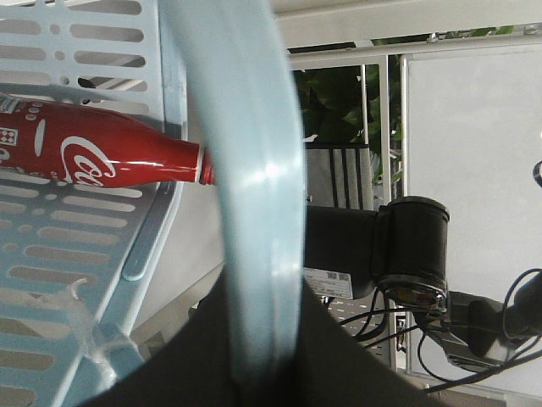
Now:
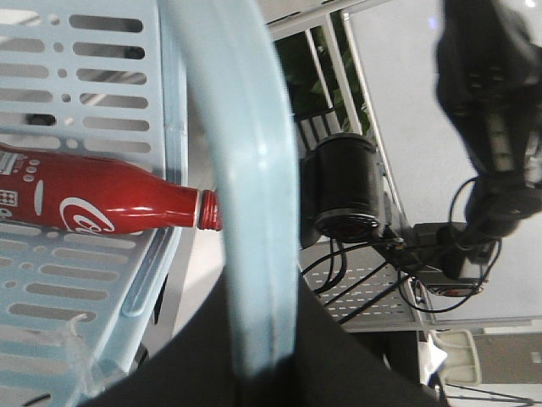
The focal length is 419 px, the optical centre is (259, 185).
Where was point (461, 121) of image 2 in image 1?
moved
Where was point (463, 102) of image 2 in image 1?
moved
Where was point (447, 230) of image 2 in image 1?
[479, 304]
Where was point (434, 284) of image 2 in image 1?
[455, 355]
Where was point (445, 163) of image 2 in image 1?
[463, 224]
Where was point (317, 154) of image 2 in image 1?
[391, 213]
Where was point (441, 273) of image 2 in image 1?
[467, 347]
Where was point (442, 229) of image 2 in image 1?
[474, 302]
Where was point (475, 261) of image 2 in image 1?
[505, 345]
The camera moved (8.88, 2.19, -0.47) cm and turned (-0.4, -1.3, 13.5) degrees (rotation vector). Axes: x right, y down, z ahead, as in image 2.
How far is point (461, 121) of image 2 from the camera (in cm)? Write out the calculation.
Same point in image 1: it moved, so can't triangulate
Estimated depth ≈ 29.8 cm
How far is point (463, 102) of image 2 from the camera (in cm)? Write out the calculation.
Same point in image 1: it moved, so can't triangulate
Estimated depth ≈ 27.7 cm
